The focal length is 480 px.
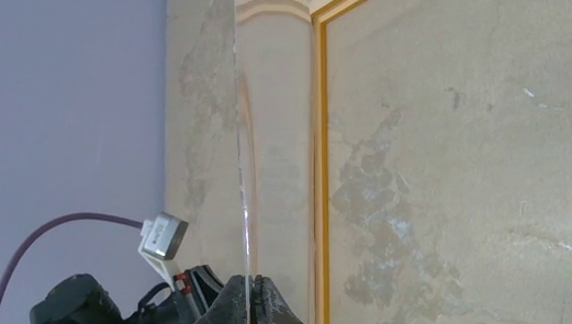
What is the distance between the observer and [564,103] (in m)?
0.294

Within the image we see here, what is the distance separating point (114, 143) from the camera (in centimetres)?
84.6

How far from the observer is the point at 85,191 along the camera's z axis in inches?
31.74

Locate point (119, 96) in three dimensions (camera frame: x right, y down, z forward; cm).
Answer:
(-30.5, -11.9, 86.4)

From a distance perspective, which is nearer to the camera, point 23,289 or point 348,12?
point 348,12

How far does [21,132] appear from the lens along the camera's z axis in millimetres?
764

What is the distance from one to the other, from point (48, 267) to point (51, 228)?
0.064m

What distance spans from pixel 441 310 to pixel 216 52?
0.502m

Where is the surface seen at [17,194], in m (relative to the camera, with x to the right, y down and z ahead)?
(-0.438, 0.053, 0.745)

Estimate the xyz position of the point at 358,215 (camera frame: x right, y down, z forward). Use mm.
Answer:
(65, 49, 434)

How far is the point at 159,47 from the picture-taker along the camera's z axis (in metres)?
0.918

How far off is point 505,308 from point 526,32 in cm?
17.8

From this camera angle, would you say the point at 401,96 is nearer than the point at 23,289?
Yes

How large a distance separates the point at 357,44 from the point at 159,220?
0.818ft

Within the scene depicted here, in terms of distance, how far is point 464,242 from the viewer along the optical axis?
0.340 meters

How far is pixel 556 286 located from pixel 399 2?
25.1cm

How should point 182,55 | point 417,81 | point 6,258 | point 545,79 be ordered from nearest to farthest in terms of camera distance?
point 545,79 < point 417,81 < point 6,258 < point 182,55

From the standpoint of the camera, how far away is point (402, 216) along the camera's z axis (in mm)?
391

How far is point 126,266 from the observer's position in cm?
82.4

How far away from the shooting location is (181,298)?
0.429 meters

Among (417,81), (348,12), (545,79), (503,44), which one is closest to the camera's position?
(545,79)

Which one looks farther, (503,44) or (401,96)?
(401,96)

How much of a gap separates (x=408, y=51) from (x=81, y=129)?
0.619 meters
